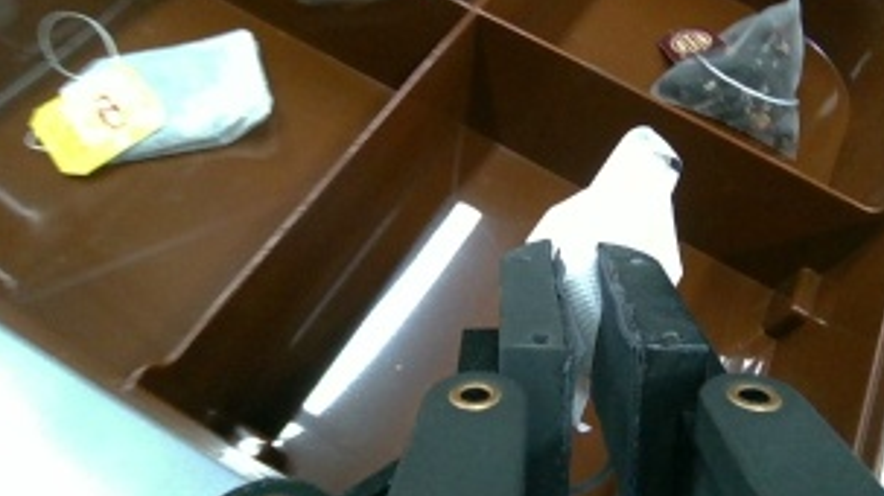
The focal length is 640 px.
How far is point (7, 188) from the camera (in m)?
0.179
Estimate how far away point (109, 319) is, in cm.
16.9
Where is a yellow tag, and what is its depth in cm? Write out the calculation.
Location: (103, 112)
Edge pixels: (47, 149), (145, 86)
Size in pixels = √((145 - 47)² + (149 - 86)²) = 117 px
Physical size ≈ 3.2 cm
Depth = focal length × physical size / size in pixels = 640 × 3.2 / 117 = 17.5 cm
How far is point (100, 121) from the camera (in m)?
0.185
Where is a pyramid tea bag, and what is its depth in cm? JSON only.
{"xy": [730, 83], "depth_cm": 21.5}
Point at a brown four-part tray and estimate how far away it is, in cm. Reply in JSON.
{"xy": [191, 269], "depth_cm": 17.8}
